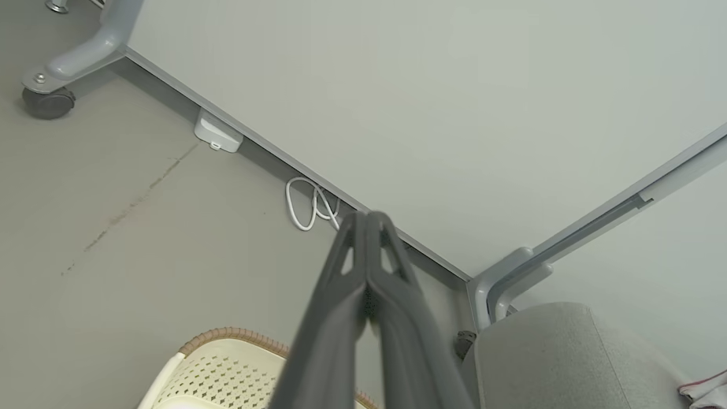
How far from the camera would you say pixel column 268, row 364 is?
17.6 inches
What is the direct line distance between pixel column 181, row 131 and the seat at column 566, row 396?
31.8 inches
Is pixel column 189, row 107 more than 15 inches from where the picture was taken? Yes or no?
yes
Order pixel column 127, row 106 and pixel column 683, row 54 by distance to the camera: which is closest?
pixel column 683, row 54
is pixel column 55, row 111 behind pixel column 654, row 280 depth-wise
Yes or no?
no
